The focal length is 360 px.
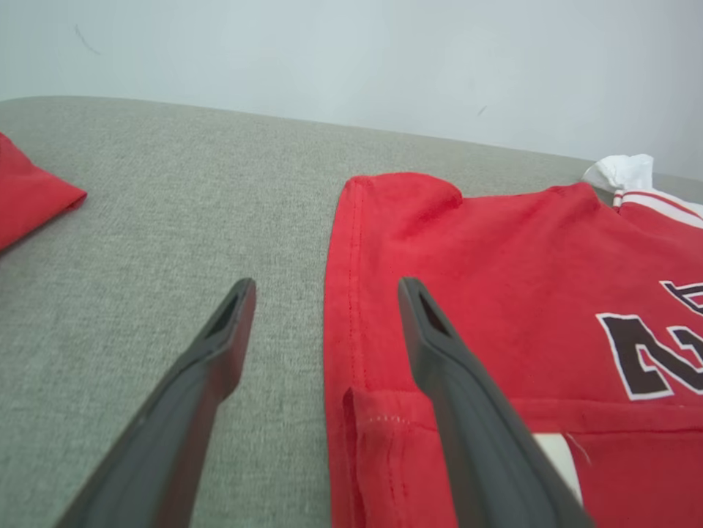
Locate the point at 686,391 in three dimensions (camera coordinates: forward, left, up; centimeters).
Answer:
(17.9, -16.1, -6.1)

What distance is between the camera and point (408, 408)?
0.13 meters

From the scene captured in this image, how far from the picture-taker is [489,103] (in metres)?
0.56

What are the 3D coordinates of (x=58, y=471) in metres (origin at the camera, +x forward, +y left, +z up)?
(0.106, 0.095, -0.068)

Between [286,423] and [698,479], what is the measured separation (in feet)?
0.54

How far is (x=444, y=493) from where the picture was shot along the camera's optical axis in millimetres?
122

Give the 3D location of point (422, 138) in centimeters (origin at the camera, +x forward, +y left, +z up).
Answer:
(37.0, -7.2, 12.8)

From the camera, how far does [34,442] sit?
109 mm

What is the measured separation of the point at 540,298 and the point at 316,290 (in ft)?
0.38

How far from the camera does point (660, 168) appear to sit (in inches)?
26.36

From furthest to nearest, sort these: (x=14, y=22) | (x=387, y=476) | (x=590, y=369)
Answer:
(x=14, y=22)
(x=590, y=369)
(x=387, y=476)

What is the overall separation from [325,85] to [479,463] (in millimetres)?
537

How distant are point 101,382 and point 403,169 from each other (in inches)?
9.56

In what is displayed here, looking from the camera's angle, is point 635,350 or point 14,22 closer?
point 635,350

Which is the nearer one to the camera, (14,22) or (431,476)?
(431,476)

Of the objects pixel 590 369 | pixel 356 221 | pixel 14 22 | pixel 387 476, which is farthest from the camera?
pixel 14 22

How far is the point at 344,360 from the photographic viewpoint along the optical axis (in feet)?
0.49

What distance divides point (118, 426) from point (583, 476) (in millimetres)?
168

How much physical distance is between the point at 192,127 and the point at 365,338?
238 mm

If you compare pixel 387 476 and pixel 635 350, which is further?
pixel 635 350

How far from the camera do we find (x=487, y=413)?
66 millimetres

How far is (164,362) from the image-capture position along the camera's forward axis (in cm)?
13.6

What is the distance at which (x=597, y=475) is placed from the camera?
0.14 m
